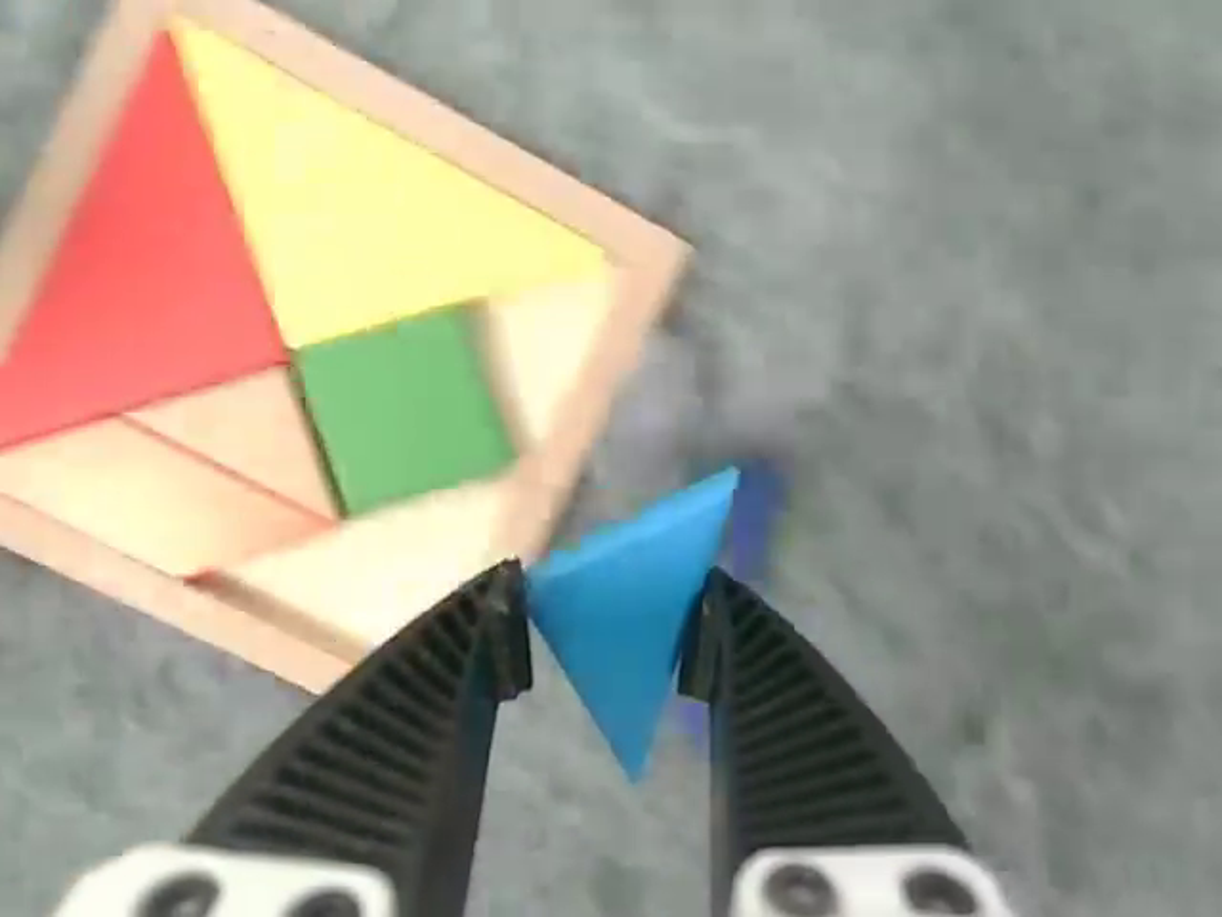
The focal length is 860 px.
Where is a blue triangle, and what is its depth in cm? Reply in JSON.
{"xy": [640, 602], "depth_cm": 12.1}
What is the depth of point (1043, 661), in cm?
20.5
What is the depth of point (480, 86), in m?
0.185
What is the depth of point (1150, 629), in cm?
20.6
